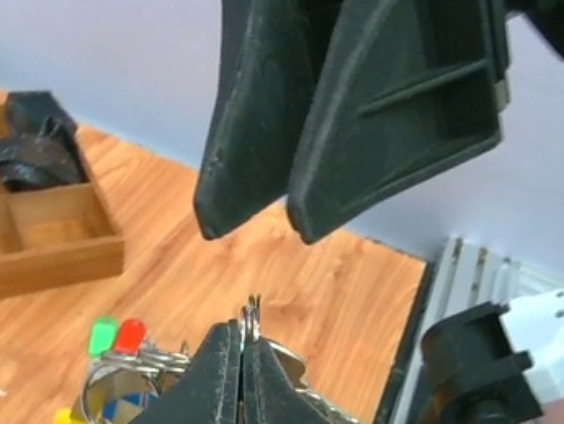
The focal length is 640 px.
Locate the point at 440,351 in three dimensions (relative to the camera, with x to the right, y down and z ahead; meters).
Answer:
(0.116, 0.102, 0.467)

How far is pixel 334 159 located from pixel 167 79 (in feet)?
2.264

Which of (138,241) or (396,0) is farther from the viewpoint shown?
(138,241)

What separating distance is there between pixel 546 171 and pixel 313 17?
571mm

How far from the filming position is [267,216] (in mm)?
746

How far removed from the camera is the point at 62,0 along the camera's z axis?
80.1cm

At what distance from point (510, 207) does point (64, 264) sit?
1.630 ft

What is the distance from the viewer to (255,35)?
19.0 centimetres

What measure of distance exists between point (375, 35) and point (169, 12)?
64.7 centimetres

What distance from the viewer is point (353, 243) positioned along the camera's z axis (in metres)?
0.742

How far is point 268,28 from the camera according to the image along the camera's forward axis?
0.193m

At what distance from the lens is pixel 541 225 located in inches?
29.47

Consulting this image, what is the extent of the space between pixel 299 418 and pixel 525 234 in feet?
2.386

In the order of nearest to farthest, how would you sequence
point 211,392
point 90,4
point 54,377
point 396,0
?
point 211,392 → point 396,0 → point 54,377 → point 90,4

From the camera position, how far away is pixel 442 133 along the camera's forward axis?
19.7 cm

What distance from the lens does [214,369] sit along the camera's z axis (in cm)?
11.2

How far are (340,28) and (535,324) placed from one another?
0.343m

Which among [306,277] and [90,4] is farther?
[90,4]

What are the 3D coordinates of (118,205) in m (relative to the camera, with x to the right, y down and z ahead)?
(-0.182, -0.007, 0.704)

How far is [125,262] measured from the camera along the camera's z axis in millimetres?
637

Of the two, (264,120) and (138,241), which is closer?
(264,120)

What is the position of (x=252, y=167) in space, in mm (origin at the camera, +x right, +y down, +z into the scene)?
(-9, -12, 185)

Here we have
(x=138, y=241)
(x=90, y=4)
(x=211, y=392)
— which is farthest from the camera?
(x=90, y=4)
